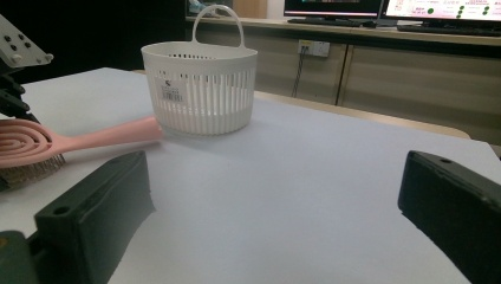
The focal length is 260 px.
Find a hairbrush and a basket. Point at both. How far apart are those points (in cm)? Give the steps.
Hairbrush: pixel (33, 146), depth: about 25.1 cm
Basket: pixel (201, 73), depth: about 30.0 cm
Offset in the image plane: about 17.7 cm
Depth offset = 30.0 - 25.1 = 4.9 cm
Straight-line distance = sqrt(offset in the image plane^2 + depth offset^2) = sqrt(17.7^2 + 4.9^2) = 18.4 cm
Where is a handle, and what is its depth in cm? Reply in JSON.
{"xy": [239, 24], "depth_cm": 35.8}
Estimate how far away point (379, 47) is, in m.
1.306
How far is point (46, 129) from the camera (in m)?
0.274
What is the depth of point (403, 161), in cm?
30.0
